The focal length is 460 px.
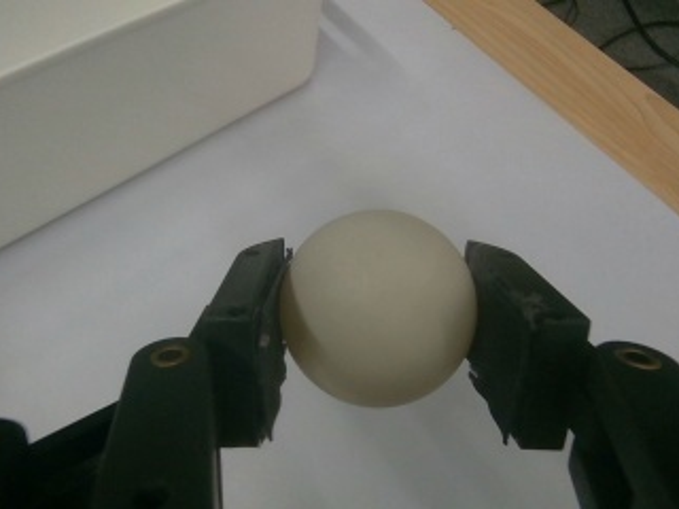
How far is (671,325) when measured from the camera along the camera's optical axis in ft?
0.799

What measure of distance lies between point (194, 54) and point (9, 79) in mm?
75

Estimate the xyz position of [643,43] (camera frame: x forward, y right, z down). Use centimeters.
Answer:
(124.5, 81.4, -56.6)

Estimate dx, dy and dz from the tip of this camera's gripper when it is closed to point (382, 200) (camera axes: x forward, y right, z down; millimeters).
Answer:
(149, 18, -37)

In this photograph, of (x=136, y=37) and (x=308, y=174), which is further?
(x=308, y=174)

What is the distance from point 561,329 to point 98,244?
0.232m

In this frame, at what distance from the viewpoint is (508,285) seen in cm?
8.2

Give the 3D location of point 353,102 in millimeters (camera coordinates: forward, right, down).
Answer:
(288, 8, -95)

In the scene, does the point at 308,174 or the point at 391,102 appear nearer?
the point at 308,174

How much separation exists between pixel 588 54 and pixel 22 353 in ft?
1.359

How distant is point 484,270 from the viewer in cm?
8.9

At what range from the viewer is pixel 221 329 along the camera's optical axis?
73mm

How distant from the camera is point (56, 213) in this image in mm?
231

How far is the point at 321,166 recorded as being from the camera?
26.8cm

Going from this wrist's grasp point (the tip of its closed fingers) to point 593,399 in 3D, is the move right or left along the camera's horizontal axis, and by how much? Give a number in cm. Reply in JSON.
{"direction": "right", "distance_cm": 3.1}

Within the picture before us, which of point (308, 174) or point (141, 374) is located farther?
point (308, 174)

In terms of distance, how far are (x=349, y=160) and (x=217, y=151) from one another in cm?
7.7

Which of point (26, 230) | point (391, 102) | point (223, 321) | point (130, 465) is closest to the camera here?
point (130, 465)

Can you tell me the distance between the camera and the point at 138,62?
0.192 meters

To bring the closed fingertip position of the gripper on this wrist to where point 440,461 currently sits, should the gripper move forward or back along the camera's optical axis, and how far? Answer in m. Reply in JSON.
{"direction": "forward", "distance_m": 0.096}

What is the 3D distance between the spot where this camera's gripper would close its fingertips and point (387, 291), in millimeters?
29

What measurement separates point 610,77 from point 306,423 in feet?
1.067

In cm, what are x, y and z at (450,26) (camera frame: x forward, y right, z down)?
(32.1, 7.7, -15.9)

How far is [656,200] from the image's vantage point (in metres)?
0.275

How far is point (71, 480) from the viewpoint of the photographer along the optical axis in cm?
6.3

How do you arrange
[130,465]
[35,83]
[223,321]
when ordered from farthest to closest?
[35,83], [223,321], [130,465]

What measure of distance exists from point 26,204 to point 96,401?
9.9 cm
